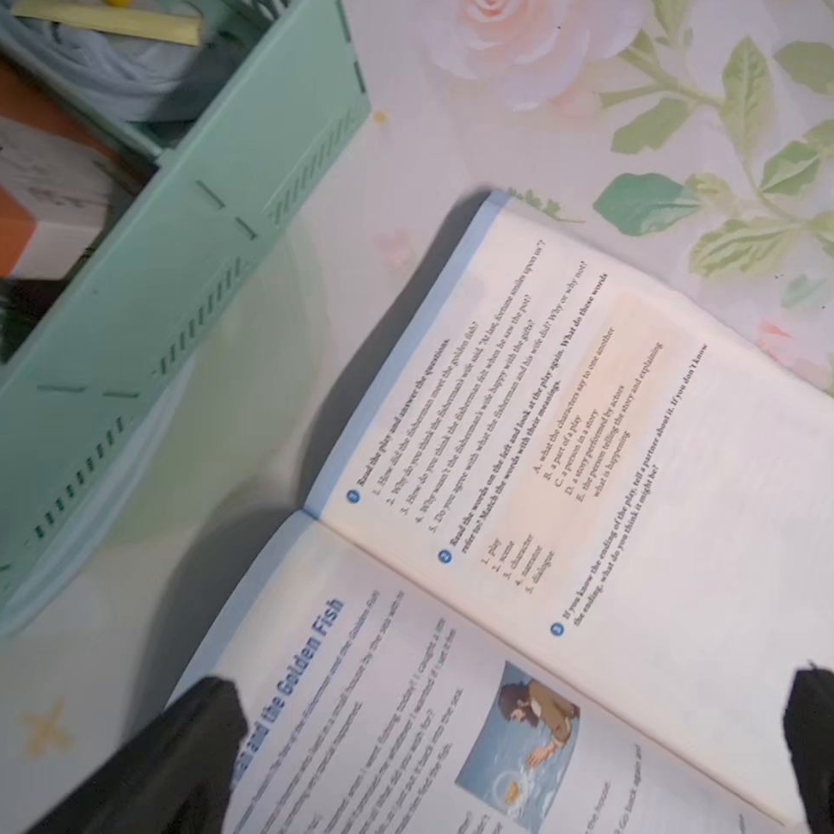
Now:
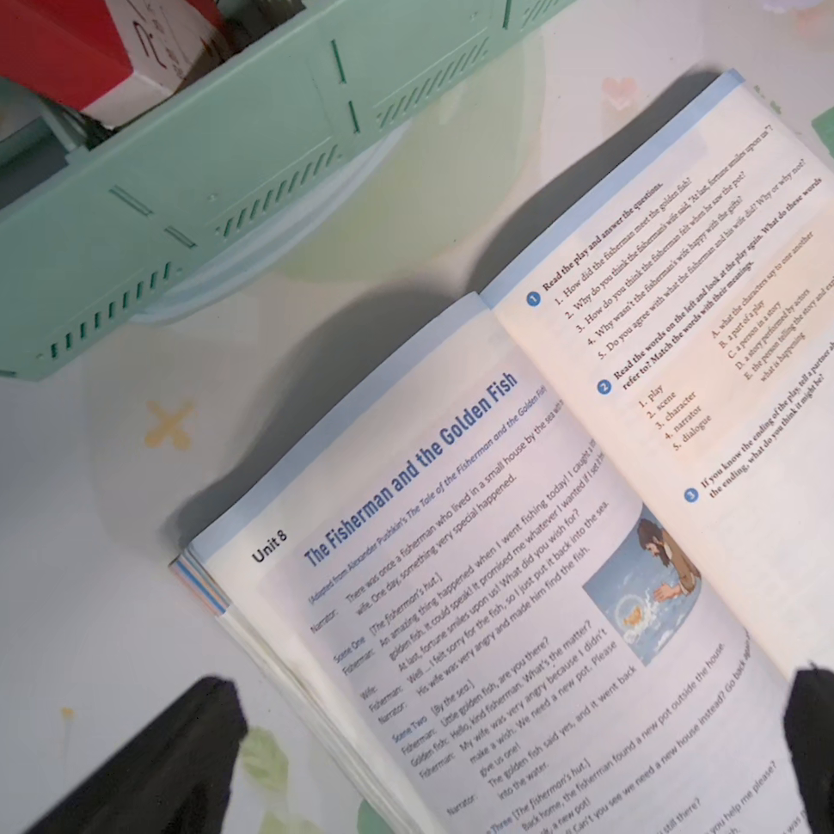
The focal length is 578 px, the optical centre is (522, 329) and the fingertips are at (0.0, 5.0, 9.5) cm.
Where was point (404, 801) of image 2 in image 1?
out of view
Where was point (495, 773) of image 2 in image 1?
out of view
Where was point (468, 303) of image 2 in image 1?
[292, 523]
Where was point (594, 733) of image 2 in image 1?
out of view
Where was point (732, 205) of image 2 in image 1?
[525, 332]
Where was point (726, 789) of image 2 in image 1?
out of view
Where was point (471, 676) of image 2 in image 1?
out of view
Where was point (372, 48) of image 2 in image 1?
[96, 355]
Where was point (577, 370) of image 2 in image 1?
[414, 549]
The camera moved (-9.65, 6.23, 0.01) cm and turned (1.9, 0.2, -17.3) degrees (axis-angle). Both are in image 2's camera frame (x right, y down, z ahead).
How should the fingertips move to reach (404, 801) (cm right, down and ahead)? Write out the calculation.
Same point in image 1: out of view, so can't triangulate
Depth ≈ 23.8 cm
Right of the camera ≈ -4.9 cm
Down from the camera ≈ 18.2 cm
From the fingertips = (right, down, depth) - fingertips = (-4.9, 18.2, 23.8) - (0.0, 5.0, 9.5) = (-4.9, 13.2, 14.3) cm
Between the fingers? no
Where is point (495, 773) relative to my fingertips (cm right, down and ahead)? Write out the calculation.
Same point in image 1: out of view, so can't triangulate
Depth ≈ 23.7 cm
Right of the camera ≈ -1.1 cm
Down from the camera ≈ 17.1 cm
From the fingertips = (right, down, depth) - fingertips = (-1.1, 17.1, 23.7) - (0.0, 5.0, 9.5) = (-1.1, 12.1, 14.2) cm
Between the fingers? no
